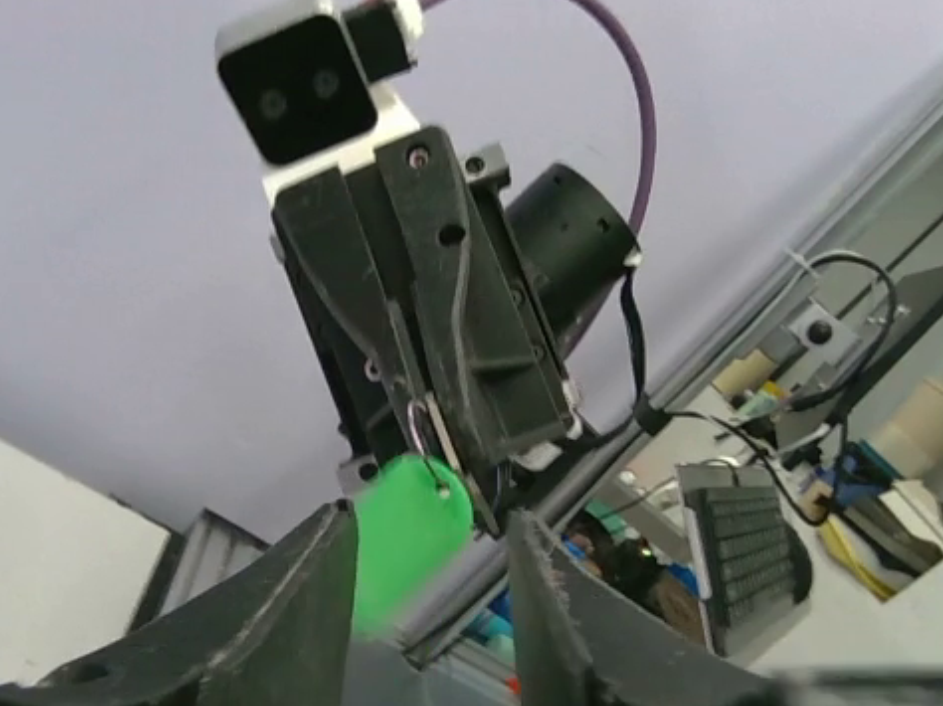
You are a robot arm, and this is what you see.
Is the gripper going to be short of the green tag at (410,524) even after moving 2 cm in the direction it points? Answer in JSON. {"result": false}
